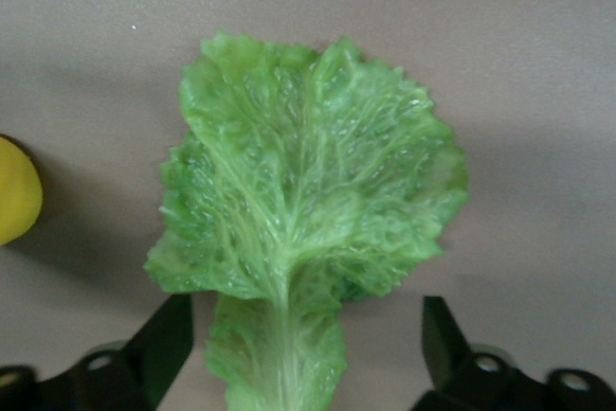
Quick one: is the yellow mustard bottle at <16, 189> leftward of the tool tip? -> Yes
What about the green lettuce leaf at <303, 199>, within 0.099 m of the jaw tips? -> Yes
